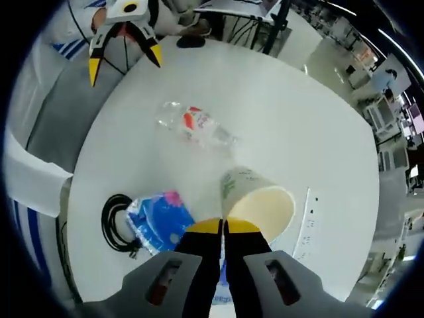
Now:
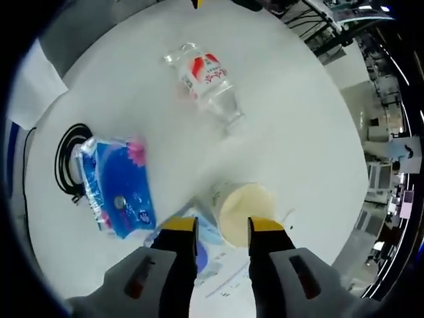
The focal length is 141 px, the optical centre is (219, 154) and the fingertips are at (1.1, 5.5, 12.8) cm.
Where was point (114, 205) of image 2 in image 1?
[171, 242]
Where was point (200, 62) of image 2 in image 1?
[188, 117]
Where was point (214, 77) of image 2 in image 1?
[204, 122]
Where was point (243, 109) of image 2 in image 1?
[233, 133]
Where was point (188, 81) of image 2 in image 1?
[188, 133]
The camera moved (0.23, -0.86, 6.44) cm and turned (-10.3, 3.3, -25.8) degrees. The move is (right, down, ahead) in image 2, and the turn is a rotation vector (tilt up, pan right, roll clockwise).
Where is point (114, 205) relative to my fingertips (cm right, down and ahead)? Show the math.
Same point in image 1: (171, 242)
Lens distortion: too large to triangulate
Depth by eye ≈ 14.1 cm
Right of the camera ≈ -14.1 cm
Down from the camera ≈ 6.9 cm
Offset = (right, down, depth) − fingertips = (-14.1, 6.9, 14.1) − (1.1, 5.5, 12.8) = (-15.2, 1.4, 1.3) cm
Between the fingers? no
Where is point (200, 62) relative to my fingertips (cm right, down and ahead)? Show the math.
Same point in image 1: (188, 117)
Lens distortion: too large to triangulate
Depth by eye ≈ 14.5 cm
Right of the camera ≈ -2.3 cm
Down from the camera ≈ -11.3 cm
Offset = (right, down, depth) − fingertips = (-2.3, -11.3, 14.5) − (1.1, 5.5, 12.8) = (-3.4, -16.8, 1.7) cm
Between the fingers? no
